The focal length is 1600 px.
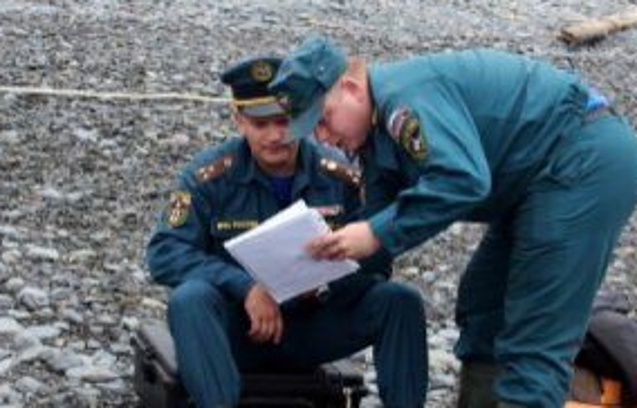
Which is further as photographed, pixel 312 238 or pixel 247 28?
pixel 247 28

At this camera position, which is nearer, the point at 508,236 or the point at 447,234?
the point at 508,236

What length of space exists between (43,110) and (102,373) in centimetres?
373

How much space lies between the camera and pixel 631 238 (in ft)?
30.0

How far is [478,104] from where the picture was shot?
481cm

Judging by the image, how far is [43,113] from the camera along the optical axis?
9517 millimetres

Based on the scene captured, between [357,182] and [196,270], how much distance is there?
0.61 metres

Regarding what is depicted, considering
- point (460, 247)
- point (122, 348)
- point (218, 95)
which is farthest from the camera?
point (218, 95)

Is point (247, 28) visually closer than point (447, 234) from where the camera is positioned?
No

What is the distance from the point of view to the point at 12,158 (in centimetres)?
877

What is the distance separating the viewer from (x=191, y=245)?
534 centimetres

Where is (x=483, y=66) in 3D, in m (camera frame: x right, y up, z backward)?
(0.50, 0.42, -4.87)

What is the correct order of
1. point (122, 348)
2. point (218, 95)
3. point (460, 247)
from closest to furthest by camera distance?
point (122, 348)
point (460, 247)
point (218, 95)

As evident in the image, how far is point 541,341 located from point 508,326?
0.39 feet

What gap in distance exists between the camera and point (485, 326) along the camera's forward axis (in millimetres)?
5394

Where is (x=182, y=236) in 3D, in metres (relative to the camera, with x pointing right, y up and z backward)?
(-0.45, -0.11, -5.33)

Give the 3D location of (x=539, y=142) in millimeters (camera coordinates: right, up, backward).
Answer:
(663, 185, -4839)

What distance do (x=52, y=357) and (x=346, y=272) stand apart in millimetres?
1810

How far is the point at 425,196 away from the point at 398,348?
0.87 metres

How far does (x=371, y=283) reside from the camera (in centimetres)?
533

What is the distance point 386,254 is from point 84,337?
6.43 ft

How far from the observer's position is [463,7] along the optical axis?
14891 millimetres

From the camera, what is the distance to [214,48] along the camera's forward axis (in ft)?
37.2
